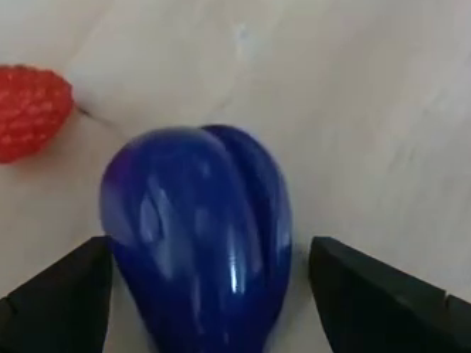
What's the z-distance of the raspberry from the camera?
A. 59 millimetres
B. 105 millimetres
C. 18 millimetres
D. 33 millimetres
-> B
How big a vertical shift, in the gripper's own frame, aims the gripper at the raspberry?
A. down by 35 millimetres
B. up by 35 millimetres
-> B
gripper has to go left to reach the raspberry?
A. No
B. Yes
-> B
